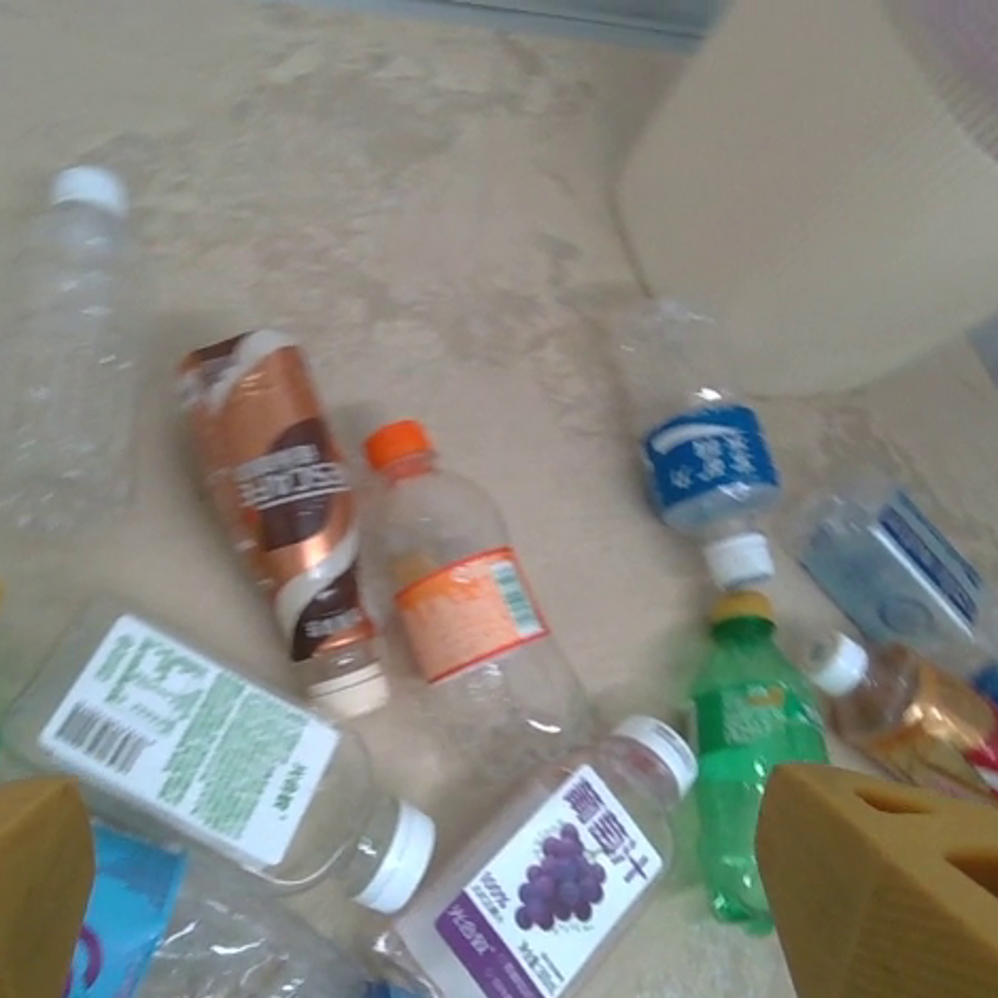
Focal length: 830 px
With the camera unmoved, the horizontal direction the blue label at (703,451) must move in to be centred is left.
For the blue label at (703,451) to end up where the green bottle at (754,710) is, the camera-frame move is 0.6 cm right, 12.1 cm down and 4.9 cm back.
